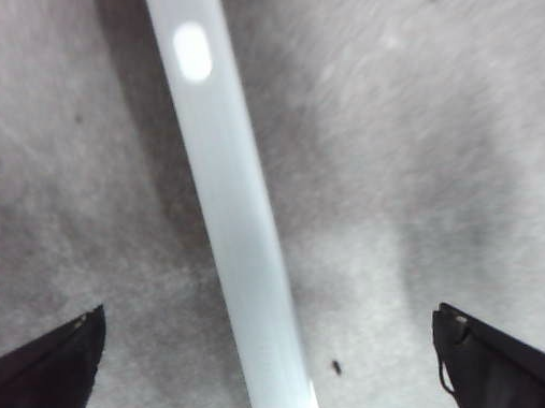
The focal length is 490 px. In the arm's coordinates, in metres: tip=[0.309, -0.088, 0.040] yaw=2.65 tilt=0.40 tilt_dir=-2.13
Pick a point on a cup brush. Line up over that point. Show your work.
Cup brush: at (230, 212)
Going straight down, the gripper lands at: (272, 324)
Offset right in the image ≈ -0.012 m
Offset up in the image ≈ 0.035 m
Image right, in the arm's axes = (cos(yaw), sin(yaw)) = (cos(2.65), sin(2.65)) = (-0.882, 0.472)
Image up, in the arm's axes = (-sin(yaw), cos(yaw)) = (-0.472, -0.882)
Move = offset right × image right + offset up × image up = -0.012 × (-0.882, 0.472) + 0.035 × (-0.472, -0.882) = (-0.006, -0.037) m
Goal = tip + move = (0.309, -0.088) + (-0.006, -0.037) = (0.303, -0.125) m
Distance to move = √((-0.006)² + (-0.037)²) = 0.037 m
Lined up to begin with (within 0.02 m)? 0.037 ≥ 0.02, so no
